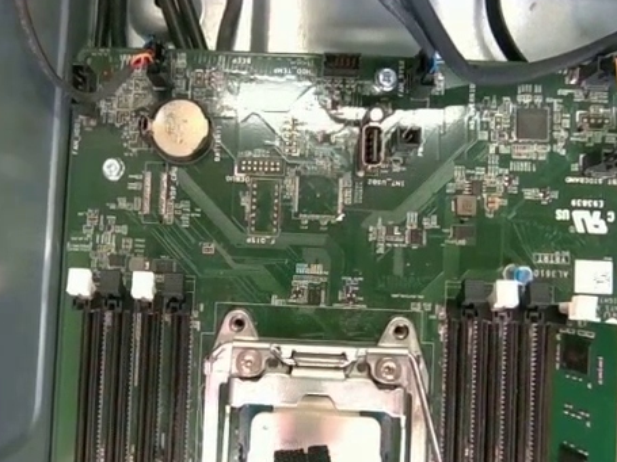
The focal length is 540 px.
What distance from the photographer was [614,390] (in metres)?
0.156

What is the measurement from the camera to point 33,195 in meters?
0.165

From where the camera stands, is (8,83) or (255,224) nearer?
(8,83)

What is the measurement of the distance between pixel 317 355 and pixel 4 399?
97mm

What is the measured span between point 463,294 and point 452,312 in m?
0.016

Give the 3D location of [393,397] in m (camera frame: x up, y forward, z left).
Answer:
(-0.055, 0.177, -0.028)

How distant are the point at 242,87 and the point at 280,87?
0.013 m

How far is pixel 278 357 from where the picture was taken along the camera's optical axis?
0.177 metres

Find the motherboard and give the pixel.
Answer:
(316, 194)

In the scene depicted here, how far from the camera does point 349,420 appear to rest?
0.174 meters

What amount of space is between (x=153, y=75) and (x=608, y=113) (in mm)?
158

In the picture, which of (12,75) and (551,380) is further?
(551,380)

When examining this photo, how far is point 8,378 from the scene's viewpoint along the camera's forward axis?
5.97 inches

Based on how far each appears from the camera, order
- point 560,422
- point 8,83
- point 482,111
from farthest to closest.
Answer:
1. point 482,111
2. point 560,422
3. point 8,83

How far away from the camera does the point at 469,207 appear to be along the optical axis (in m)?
0.189

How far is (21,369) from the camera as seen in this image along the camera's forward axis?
15.9cm

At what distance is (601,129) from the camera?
0.196 m

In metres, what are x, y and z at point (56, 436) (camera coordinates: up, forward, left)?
(-0.071, 0.175, 0.086)
